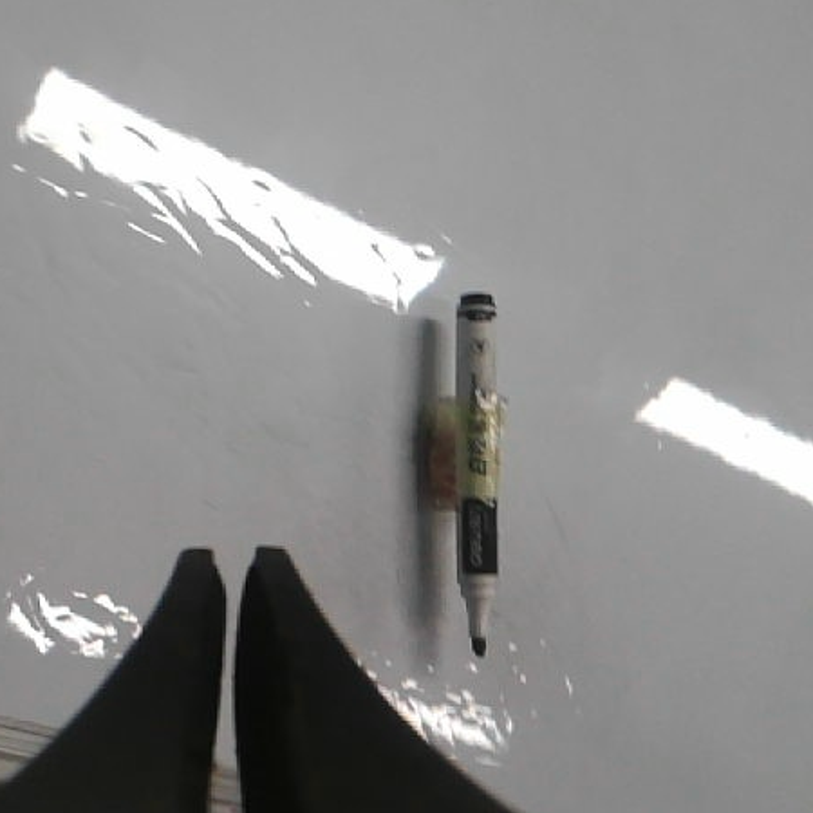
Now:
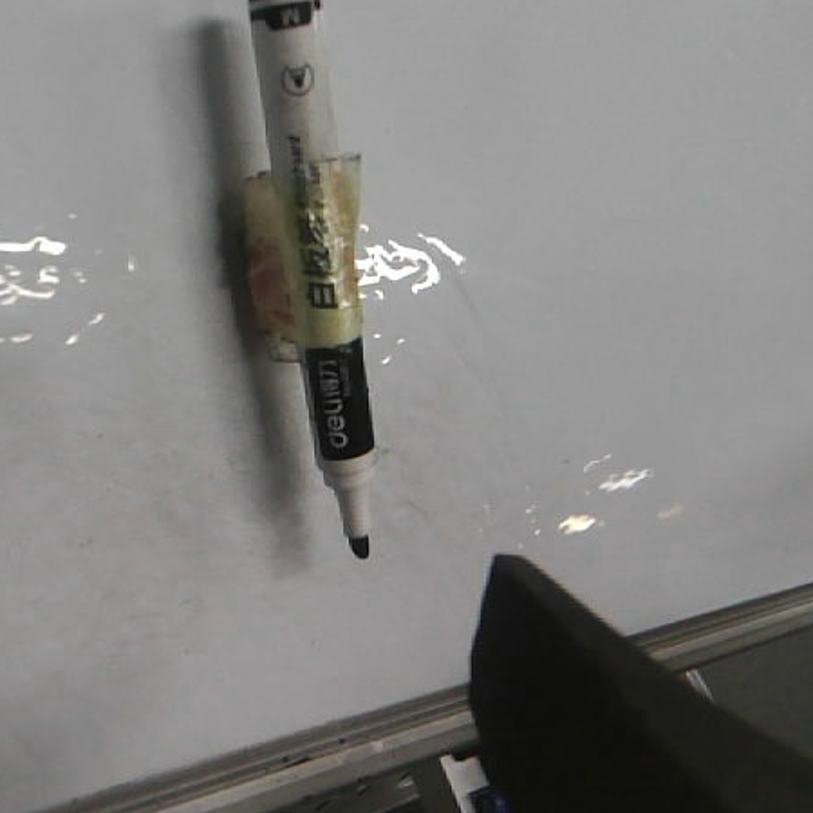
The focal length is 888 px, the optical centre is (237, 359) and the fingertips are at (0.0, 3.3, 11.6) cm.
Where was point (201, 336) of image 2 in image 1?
[394, 486]
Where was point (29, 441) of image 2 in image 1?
[292, 509]
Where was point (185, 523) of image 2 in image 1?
[364, 603]
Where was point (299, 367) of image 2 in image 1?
[454, 513]
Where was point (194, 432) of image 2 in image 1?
[381, 545]
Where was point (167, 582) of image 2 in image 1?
[346, 638]
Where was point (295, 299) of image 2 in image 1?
[460, 467]
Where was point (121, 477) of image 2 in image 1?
[335, 556]
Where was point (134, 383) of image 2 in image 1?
[353, 499]
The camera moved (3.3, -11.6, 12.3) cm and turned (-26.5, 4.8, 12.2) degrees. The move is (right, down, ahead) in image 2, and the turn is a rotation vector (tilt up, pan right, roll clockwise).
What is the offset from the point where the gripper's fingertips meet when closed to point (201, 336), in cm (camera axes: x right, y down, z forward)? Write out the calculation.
In image 1: (394, 486)
Lens distortion: small
With the camera's turn undone = (394, 486) rotated by (26.5, -4.8, -12.2) degrees = (302, 38)
Disparity in y = 38 − 336 = -298 px
Pixels from centre = 38 − 359 = -321 px
Depth = (focal length × move down − pixels from centre × move ahead) / disparity = (888 × (-11.6) − (-321) × 12.3) / (-298) = (-10300.8 − (-3948.3)) / (-298) = -6352.5 / (-298) = 21.3 cm
Right of the camera = (x − centre x) × depth / focal length = (201 − 237) × 21.3 / 888 = -0.9 cm
Down from the camera = (y − centre y) × depth / focal length = (336 − 359) × 21.3 / 888 = -0.6 cm
Offset = (right, down, depth) − fingertips = (-0.9, -0.6, 21.3) − (0.0, 3.3, 11.6) = (-0.9, -3.9, 9.7) cm
If I closed now, would that point be between the fingertips? no
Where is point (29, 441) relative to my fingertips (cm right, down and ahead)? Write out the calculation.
In image 1: (292, 509)
Lens distortion: small
With the camera's turn undone = (292, 509) rotated by (26.5, -4.8, -12.2) degrees = (203, 85)
Disparity in y = 85 − 441 = -356 px
Pixels from centre = 85 − 359 = -274 px
Depth = (focal length × move down − pixels from centre × move ahead) / disparity = (888 × (-11.6) − (-274) × 12.3) / (-356) = (-10300.8 − (-3370.2)) / (-356) = -6930.6 / (-356) = 19.5 cm
Right of the camera = (x − centre x) × depth / focal length = (29 − 237) × 19.5 / 888 = -4.6 cm
Down from the camera = (y − centre y) × depth / focal length = (441 − 359) × 19.5 / 888 = 1.8 cm
Offset = (right, down, depth) − fingertips = (-4.6, 1.8, 19.5) − (0.0, 3.3, 11.6) = (-4.6, -1.5, 7.9) cm
If I closed now, would that point be between the fingertips? no
